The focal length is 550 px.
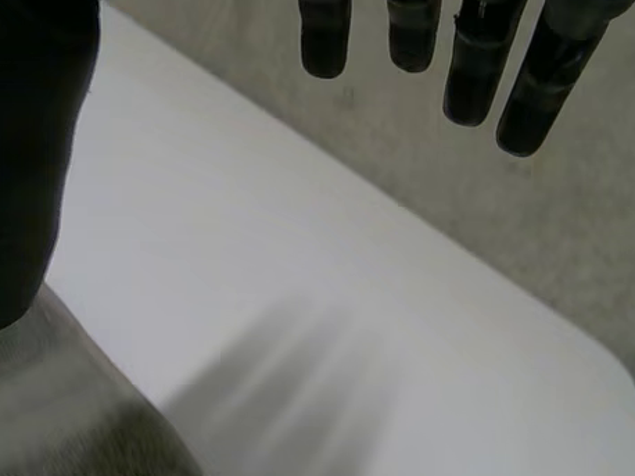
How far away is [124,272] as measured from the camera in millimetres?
337

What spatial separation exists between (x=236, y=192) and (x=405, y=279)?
17.8cm

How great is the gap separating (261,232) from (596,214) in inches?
15.02

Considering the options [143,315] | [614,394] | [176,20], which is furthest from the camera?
[176,20]

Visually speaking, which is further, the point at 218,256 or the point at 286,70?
the point at 286,70

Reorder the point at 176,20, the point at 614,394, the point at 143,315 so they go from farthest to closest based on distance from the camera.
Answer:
the point at 176,20
the point at 614,394
the point at 143,315

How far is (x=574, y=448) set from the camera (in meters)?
0.432

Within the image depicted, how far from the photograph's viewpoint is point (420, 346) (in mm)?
440

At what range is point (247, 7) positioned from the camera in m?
0.681

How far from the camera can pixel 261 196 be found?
506 mm

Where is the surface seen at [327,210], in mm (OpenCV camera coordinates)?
(10, -28, 561)

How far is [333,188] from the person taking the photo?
2.002 feet

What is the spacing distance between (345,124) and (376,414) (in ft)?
1.340

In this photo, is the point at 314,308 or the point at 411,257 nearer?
the point at 314,308

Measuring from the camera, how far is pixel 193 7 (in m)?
0.706

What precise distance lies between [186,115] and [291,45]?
0.598 ft

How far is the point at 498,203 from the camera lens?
0.636 meters

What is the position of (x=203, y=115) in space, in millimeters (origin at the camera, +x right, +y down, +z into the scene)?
(-123, -130, 590)

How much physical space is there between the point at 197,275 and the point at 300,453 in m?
0.137

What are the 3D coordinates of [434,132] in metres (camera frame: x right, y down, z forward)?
(0.135, -0.121, 0.641)

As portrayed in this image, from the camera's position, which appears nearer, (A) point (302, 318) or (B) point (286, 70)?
(A) point (302, 318)

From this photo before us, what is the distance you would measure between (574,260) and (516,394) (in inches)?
9.30

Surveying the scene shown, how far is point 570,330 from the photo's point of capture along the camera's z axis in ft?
2.028
